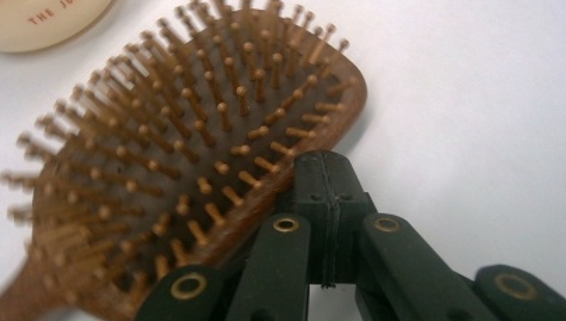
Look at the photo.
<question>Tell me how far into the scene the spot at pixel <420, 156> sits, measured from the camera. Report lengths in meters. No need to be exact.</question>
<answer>Roughly 0.11 m</answer>
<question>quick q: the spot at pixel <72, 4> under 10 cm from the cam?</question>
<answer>No</answer>
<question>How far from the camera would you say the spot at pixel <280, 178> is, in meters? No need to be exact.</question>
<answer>Roughly 0.09 m</answer>
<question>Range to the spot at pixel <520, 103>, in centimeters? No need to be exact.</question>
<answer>Roughly 12 cm</answer>
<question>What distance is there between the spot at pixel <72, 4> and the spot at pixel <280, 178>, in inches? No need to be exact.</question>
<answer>Roughly 6 in</answer>
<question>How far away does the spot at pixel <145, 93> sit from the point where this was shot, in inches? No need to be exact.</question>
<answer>Roughly 4 in</answer>
